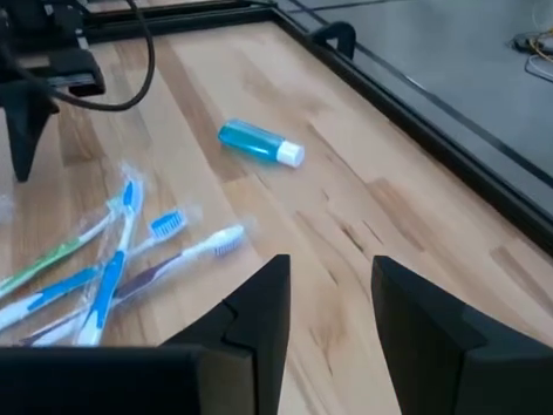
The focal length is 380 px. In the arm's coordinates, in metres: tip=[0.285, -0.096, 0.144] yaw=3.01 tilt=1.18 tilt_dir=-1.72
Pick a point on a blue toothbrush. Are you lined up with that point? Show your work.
Blue toothbrush: pixel (90, 332)
Where the gripper would land if it went straight down: below the picture
Offset right in the picture ≈ -0.133 m
Offset up in the picture ≈ 0.051 m
Picture right, in the arm's axes = (cos(yaw), sin(yaw)) = (cos(3.01), sin(3.01)) = (-0.991, 0.131)
Picture up, in the arm's axes = (-sin(yaw), cos(yaw)) = (-0.131, -0.991)
Move = offset right × picture right + offset up × picture up = -0.133 × (-0.991, 0.131) + 0.051 × (-0.131, -0.991) = (0.125, -0.068) m
Target = tip + move = (0.285, -0.096) + (0.125, -0.068) = (0.410, -0.164) m
Length of the move = √(0.125² + (-0.068)²) = 0.142 m
Lined up (within 0.02 m)? 0.142 ≥ 0.02, so no
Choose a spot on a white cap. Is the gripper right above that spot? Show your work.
White cap: pixel (291, 151)
Where the gripper would land if it went straight down: below the picture
Offset right in the picture ≈ -0.010 m
Offset up in the picture ≈ 0.246 m
Picture right, in the arm's axes = (cos(yaw), sin(yaw)) = (cos(3.01), sin(3.01)) = (-0.991, 0.131)
Picture up, in the arm's axes = (-sin(yaw), cos(yaw)) = (-0.131, -0.991)
Move = offset right × picture right + offset up × picture up = -0.010 × (-0.991, 0.131) + 0.246 × (-0.131, -0.991) = (-0.022, -0.245) m
Target = tip + move = (0.285, -0.096) + (-0.022, -0.245) = (0.263, -0.341) m
Length of the move = √((-0.022)² + (-0.245)²) = 0.246 m
Lined up (within 0.02 m)? 0.246 ≥ 0.02, so no
